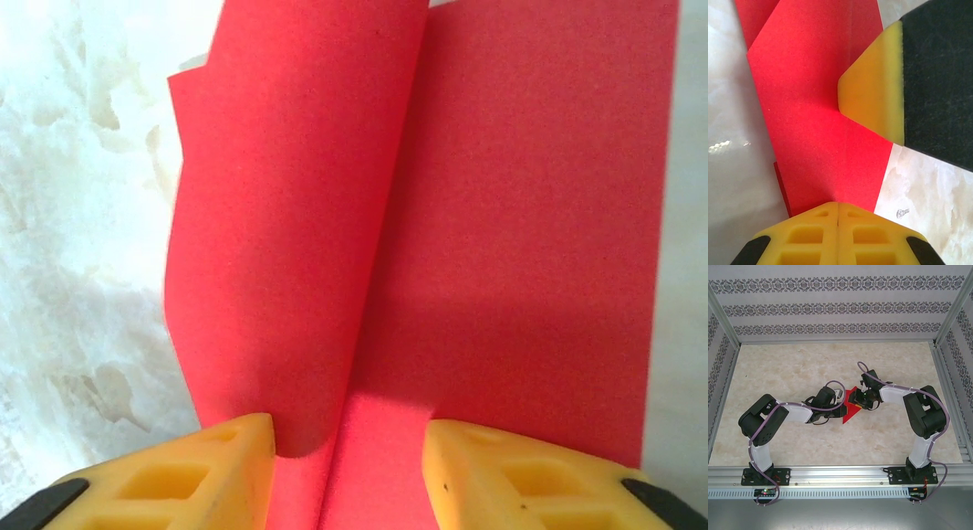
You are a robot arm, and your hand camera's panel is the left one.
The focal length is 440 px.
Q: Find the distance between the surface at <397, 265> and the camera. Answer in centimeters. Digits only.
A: 8.2
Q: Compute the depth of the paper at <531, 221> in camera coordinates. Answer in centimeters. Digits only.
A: 6.9
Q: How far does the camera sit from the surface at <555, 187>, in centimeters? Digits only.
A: 6.6
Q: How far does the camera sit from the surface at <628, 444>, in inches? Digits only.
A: 2.8
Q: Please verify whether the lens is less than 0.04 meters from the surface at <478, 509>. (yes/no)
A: No
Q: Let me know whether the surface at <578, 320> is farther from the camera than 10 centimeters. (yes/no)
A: No
